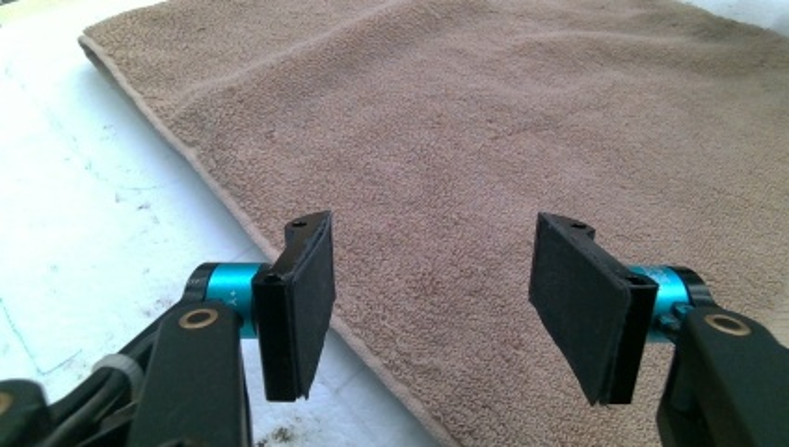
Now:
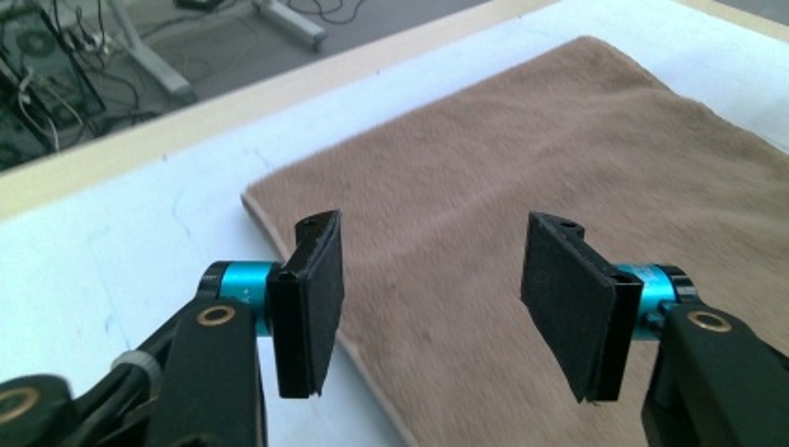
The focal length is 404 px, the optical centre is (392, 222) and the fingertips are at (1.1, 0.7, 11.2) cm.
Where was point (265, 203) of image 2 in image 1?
[117, 55]
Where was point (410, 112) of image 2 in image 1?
out of view
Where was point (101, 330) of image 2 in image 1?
out of view
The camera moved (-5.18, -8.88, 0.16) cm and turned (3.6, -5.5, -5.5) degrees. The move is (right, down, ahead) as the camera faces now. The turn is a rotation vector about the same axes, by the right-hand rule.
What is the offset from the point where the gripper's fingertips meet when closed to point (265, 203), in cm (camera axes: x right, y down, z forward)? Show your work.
In image 1: (117, 55)
Lens distortion: small
Without the rotation = (117, 55) rotated by (-3.6, 5.5, 5.5) degrees = (190, 71)
Disparity in y = 71 - 203 = -132 px
Pixels from centre = 71 - 222 = -151 px
Depth = (focal length · move down - pixels from centre · move ahead) / disparity = (404 · (-8.88) - (-151) · 0.16) / (-132) = (-3587.52 - (-24.16)) / (-132) = -3563.36 / (-132) = 27.0 cm
Right of the camera = (x - centre x) · depth / focal length = (265 - 392) · 27.0 / 404 = -8.5 cm
Down from the camera = (y - centre y) · depth / focal length = (203 - 222) · 27.0 / 404 = -1.3 cm
Offset = (right, down, depth) - fingertips = (-8.5, -1.3, 27.0) - (1.1, 0.7, 11.2) = (-9.6, -2.0, 15.8) cm
Between the fingers? no
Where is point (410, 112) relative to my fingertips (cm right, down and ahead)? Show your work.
In image 1: out of view, so can't triangulate
Estimated depth ≈ 31.6 cm
Right of the camera = (x - centre x) · depth / focal length = (410 - 392) · 31.6 / 404 = 1.4 cm
Down from the camera = (y - centre y) · depth / focal length = (112 - 222) · 31.6 / 404 = -8.6 cm
Offset = (right, down, depth) - fingertips = (1.4, -8.6, 31.6) - (1.1, 0.7, 11.2) = (0.3, -9.3, 20.4) cm
Between the fingers? no
